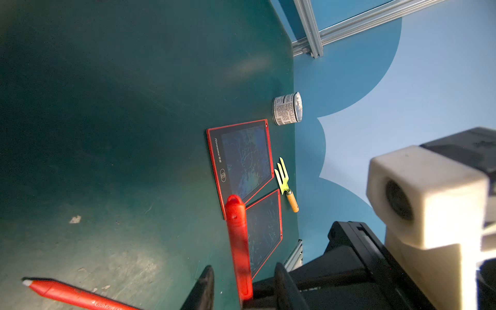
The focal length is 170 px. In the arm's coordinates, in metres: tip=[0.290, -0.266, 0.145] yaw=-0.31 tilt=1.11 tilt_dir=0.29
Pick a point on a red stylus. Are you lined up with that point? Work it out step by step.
Red stylus: at (52, 289)
Spot straight below the gripper: (126, 232)
Gap right in the image ≈ -0.046 m
Gap up in the image ≈ -0.026 m
Image right, in the arm's axes = (cos(yaw), sin(yaw)) = (cos(-0.31), sin(-0.31)) = (0.952, -0.305)
Image up, in the arm's axes = (-sin(yaw), cos(yaw)) = (0.305, 0.952)
Move = gap right · image right + gap up · image up = -0.046 · (0.952, -0.305) + (-0.026) · (0.305, 0.952) = (-0.052, -0.011) m
New position = tip + move = (0.290, -0.266) + (-0.052, -0.011) = (0.238, -0.277) m
Distance to move = √((-0.052)² + (-0.011)²) = 0.053 m
Lined up (within 0.02 m)? 0.053 ≥ 0.02, so no
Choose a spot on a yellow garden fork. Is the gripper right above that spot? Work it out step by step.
Yellow garden fork: at (283, 184)
Spot straight below the gripper: (126, 232)
Gap right in the image ≈ 0.417 m
Gap up in the image ≈ 0.033 m
Image right, in the arm's axes = (cos(yaw), sin(yaw)) = (cos(-0.31), sin(-0.31)) = (0.952, -0.305)
Image up, in the arm's axes = (-sin(yaw), cos(yaw)) = (0.305, 0.952)
Move = gap right · image right + gap up · image up = 0.417 · (0.952, -0.305) + 0.033 · (0.305, 0.952) = (0.407, -0.096) m
New position = tip + move = (0.290, -0.266) + (0.407, -0.096) = (0.697, -0.362) m
Distance to move = √(0.407² + (-0.096)²) = 0.418 m
Lined up (within 0.02 m)? 0.418 ≥ 0.02, so no
